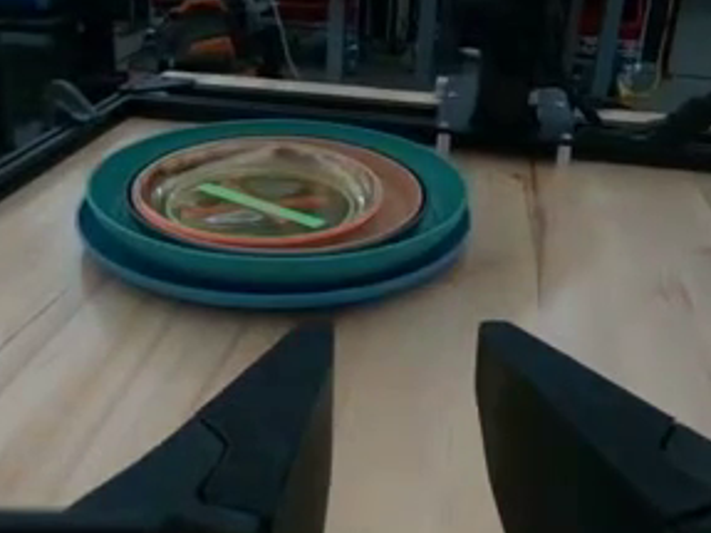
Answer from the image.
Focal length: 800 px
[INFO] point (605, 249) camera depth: 22.1 in
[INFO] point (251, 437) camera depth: 2.8 in
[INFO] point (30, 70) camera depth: 117.2 in
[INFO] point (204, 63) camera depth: 109.1 in
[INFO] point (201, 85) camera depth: 33.0 in
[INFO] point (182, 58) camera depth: 109.6 in
